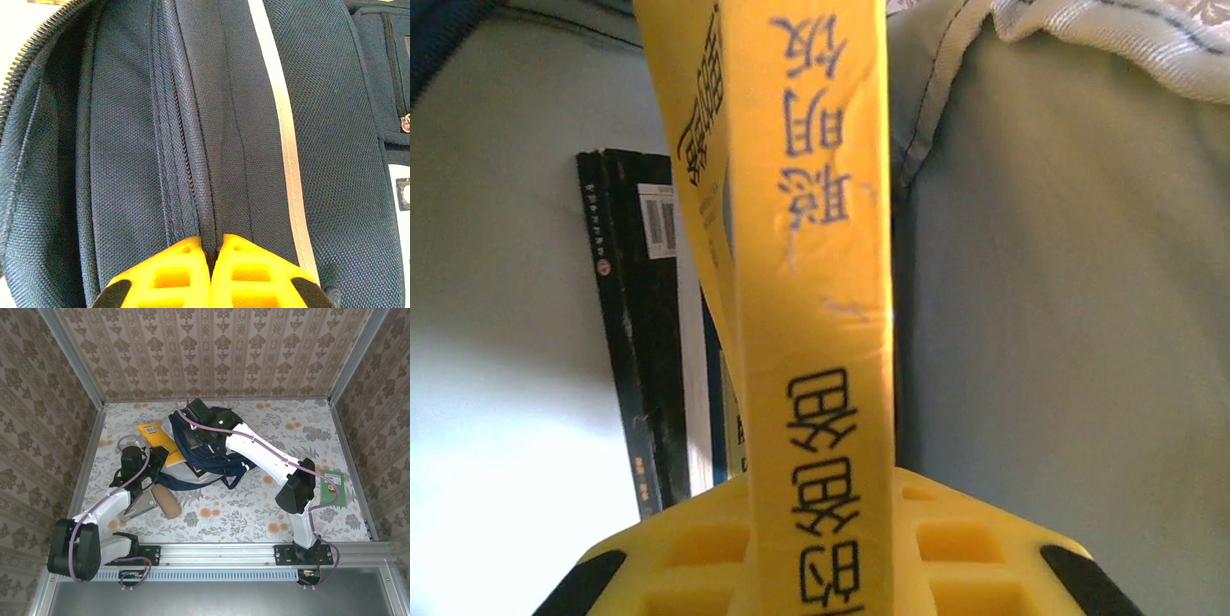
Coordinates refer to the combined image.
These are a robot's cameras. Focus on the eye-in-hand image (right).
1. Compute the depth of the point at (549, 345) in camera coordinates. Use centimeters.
approx. 19.0 cm
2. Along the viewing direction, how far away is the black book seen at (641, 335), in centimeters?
approx. 18.6 cm
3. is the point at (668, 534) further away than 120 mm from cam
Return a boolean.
false
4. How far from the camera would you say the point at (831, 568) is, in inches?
approx. 2.0 in
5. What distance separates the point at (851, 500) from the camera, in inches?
approx. 2.0 in
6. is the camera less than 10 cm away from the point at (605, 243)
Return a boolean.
false
